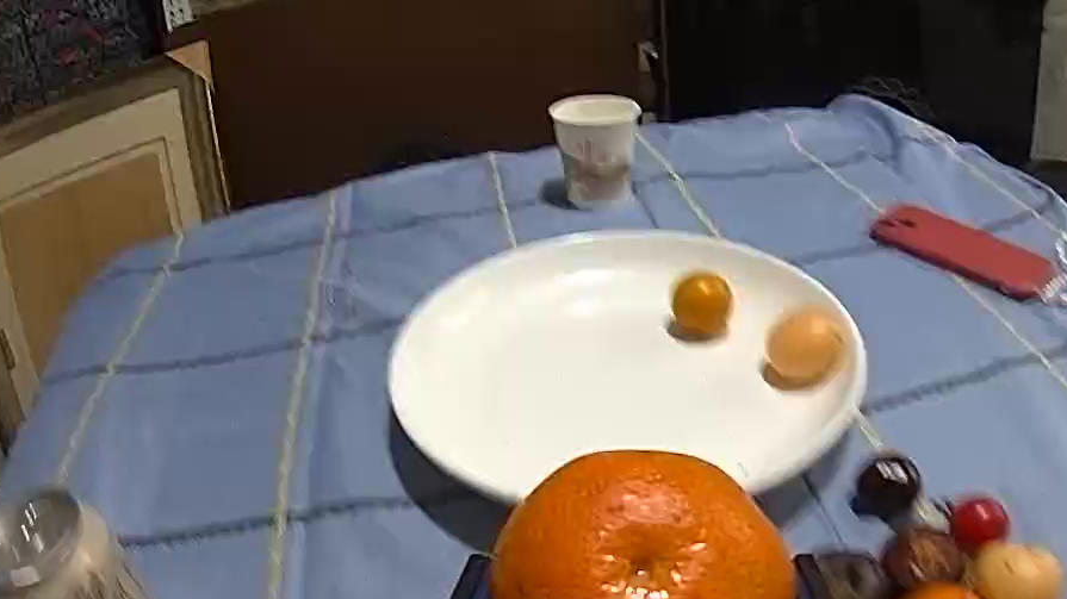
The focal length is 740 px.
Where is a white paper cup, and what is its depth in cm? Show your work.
Pixel: (593, 123)
Opposite edges: (562, 156), (633, 140)
Span in pixels = √((633 - 562)² + (156 - 140)²) = 73 px
Real span ≈ 5.9 cm
Depth = focal length × real span / span in pixels = 740 × 5.9 / 73 = 59.8 cm
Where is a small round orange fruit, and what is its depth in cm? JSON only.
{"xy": [639, 579], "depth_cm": 9.3}
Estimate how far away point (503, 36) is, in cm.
125.0
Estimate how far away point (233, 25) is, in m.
1.07
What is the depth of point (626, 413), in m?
0.40
